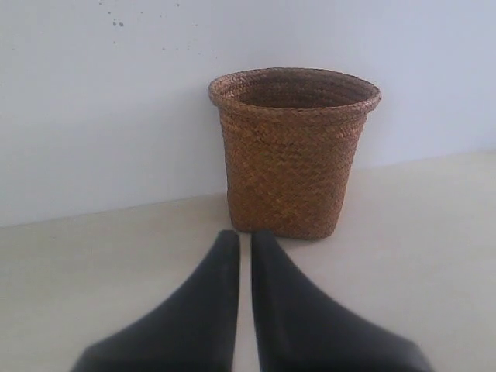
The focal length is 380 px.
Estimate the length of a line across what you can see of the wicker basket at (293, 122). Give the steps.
Actual size ≈ 28.5 cm
Edges: (294, 68), (294, 237)
Size in pixels = 237 − 68 = 169 px
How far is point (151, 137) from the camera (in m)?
0.628
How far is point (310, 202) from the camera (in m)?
0.544
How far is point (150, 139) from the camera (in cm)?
63.0
